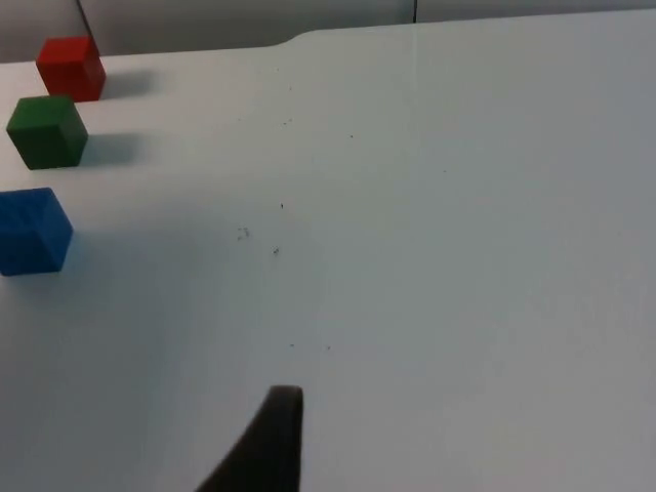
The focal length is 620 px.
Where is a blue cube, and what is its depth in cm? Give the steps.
Position in the image: (35, 226)
Opposite edges: (36, 189), (36, 273)
Apparent size = 273 − 189 = 84 px
Physical size ≈ 6.9 cm
Distance from the camera = focal length × physical size ÷ apparent size = 620 × 6.9 ÷ 84 = 50.9 cm
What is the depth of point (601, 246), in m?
0.502
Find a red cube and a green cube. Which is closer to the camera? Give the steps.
Red cube: pixel (69, 64), depth ≈ 65.2 cm
Green cube: pixel (46, 130), depth ≈ 58.0 cm
Comparison: 58.0 < 65.2
Closer: green cube
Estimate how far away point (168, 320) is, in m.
0.483
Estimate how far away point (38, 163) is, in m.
0.608
